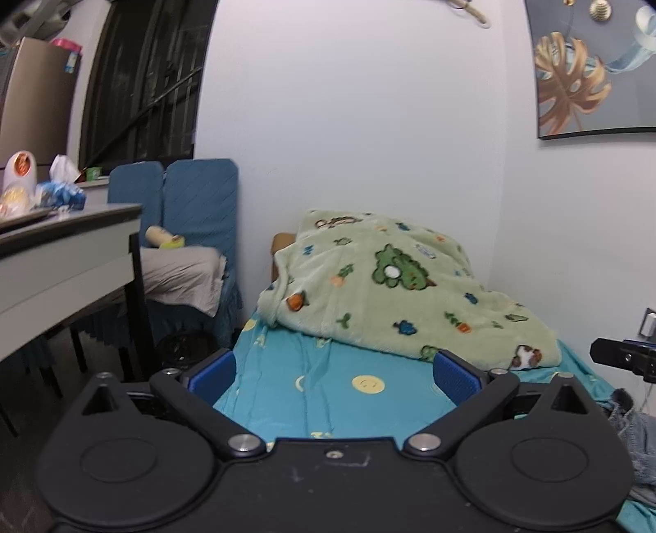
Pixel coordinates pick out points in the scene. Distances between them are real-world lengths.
Input: Point (573, 268) is how far from point (491, 254)? Roughly is fine. Tell me briefly.
Output: Roughly 0.56 m.
Input: So how far away from us is point (484, 58) in this picture? Roughly is fine. Tell me briefly.
Output: Depth: 1.08 m.
Input: Measure point (413, 128) to point (94, 406), straight line. Roughly is fine. Tell me briefly.
Output: 1.40 m or so.
Input: between point (573, 268) and point (171, 234) which is further from camera
Tell me briefly.
Output: Point (171, 234), I'd say.
Input: Checking: how far is point (491, 254) from my camera right now? Roughly is fine. Tell me briefly.
Output: 1.37 m from the camera.
Input: Is point (94, 406) nearer to the point the photo was taken from than point (495, 222)? (Y/N)
Output: Y
Input: need distance point (484, 58) to point (495, 222)
Roughly is fine. Tell me briefly.
Output: My estimate is 0.86 m.
Input: I need to know: is point (413, 128) over 0.77 m from the camera? (Y/N)
Output: Y
